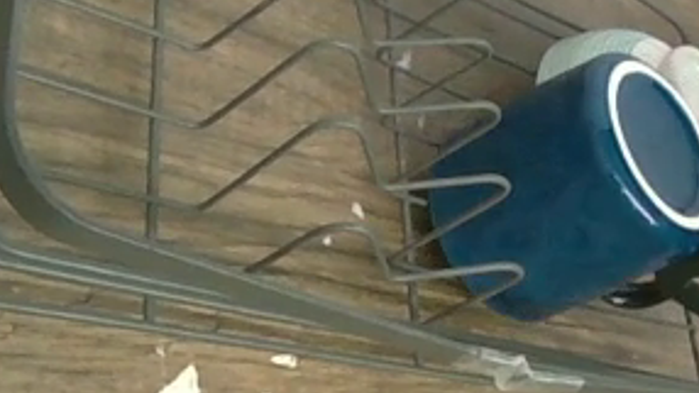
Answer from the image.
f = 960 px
> Before I do anything, I need to know how wide the small dark blue mug seen at (602, 155) is.
1) 113 mm
2) 171 mm
3) 259 mm
1) 113 mm
> Looking at this photo, what's the depth of the small dark blue mug seen at (602, 155)?
1) 108 mm
2) 335 mm
3) 191 mm
2) 335 mm
